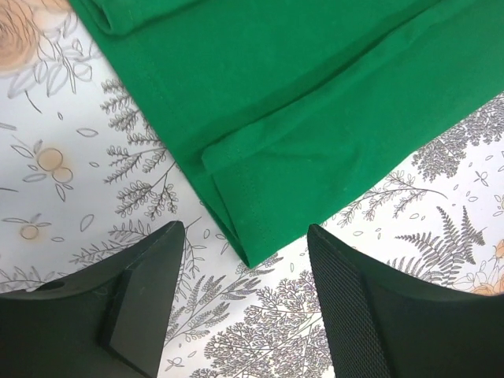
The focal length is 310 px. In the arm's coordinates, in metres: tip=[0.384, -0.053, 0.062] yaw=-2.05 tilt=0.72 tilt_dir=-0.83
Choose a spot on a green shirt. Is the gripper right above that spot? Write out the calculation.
Green shirt: pixel (284, 104)
Spot straight below the gripper: (222, 206)
Offset right in the image ≈ 0.040 m
Offset up in the image ≈ 0.061 m
Image right, in the arm's axes = (cos(yaw), sin(yaw)) = (cos(-2.05), sin(-2.05)) = (-0.461, -0.887)
Image up, in the arm's axes = (-sin(yaw), cos(yaw)) = (0.887, -0.461)
Move = offset right · image right + offset up · image up = 0.040 · (-0.461, -0.887) + 0.061 · (0.887, -0.461) = (0.036, -0.064) m
New position = tip + move = (0.384, -0.053) + (0.036, -0.064) = (0.420, -0.117) m
Length of the move = √(0.036² + (-0.064)²) = 0.073 m
Lined up (within 0.02 m)? 0.073 ≥ 0.02, so no
